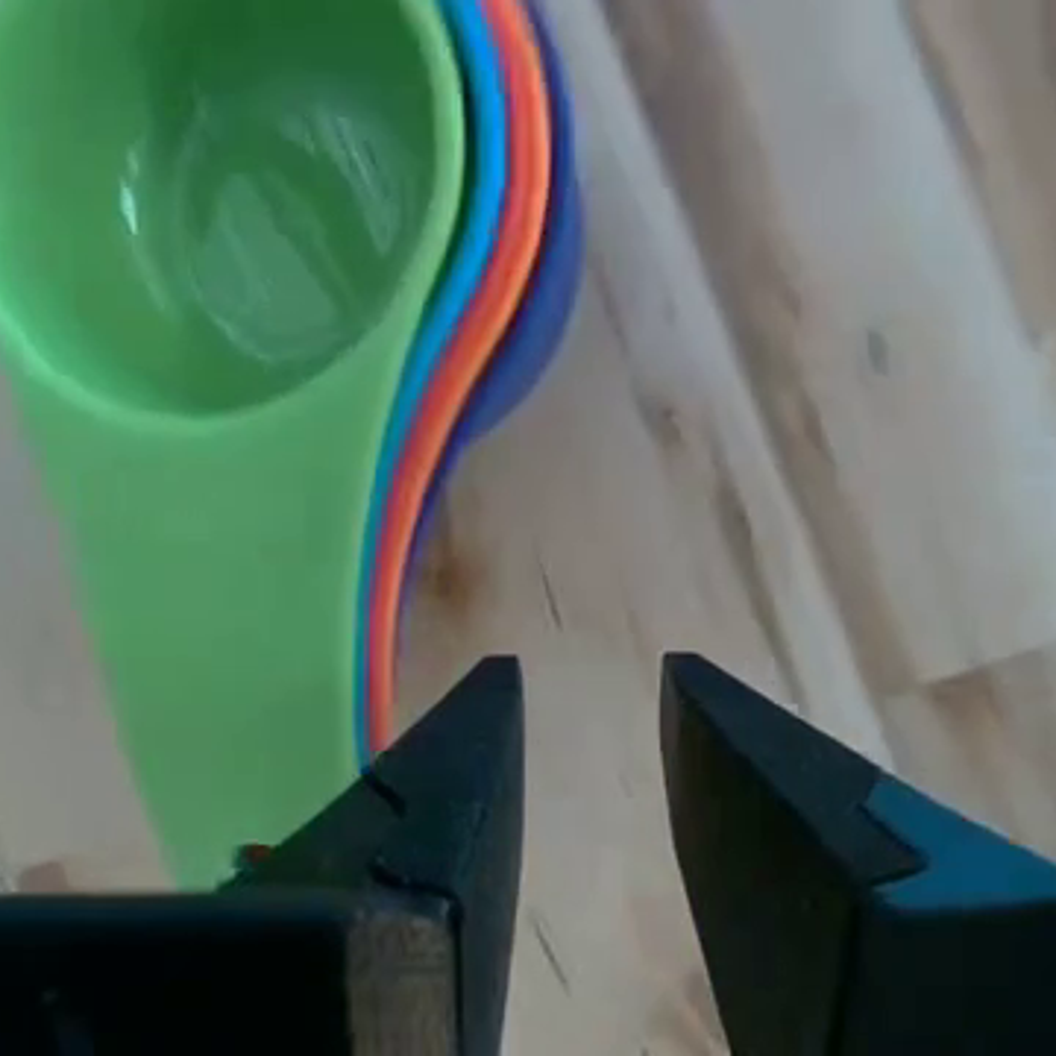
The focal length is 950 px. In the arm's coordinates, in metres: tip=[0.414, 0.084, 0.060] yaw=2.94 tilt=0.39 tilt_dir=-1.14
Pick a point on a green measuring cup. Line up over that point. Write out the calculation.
Green measuring cup: pixel (189, 162)
Spot straight below the gripper: (653, 616)
Offset right in the image ≈ -0.059 m
Offset up in the image ≈ 0.068 m
Image right, in the arm's axes = (cos(yaw), sin(yaw)) = (cos(2.94), sin(2.94)) = (-0.980, 0.200)
Image up, in the arm's axes = (-sin(yaw), cos(yaw)) = (-0.200, -0.980)
Move = offset right × image right + offset up × image up = -0.059 × (-0.980, 0.200) + 0.068 × (-0.200, -0.980) = (0.044, -0.078) m
Goal = tip + move = (0.414, 0.084) + (0.044, -0.078) = (0.458, 0.006) m
Distance to move = √(0.044² + (-0.078)²) = 0.090 m
Lined up before moving (within 0.02 m)? 0.090 ≥ 0.02, so no
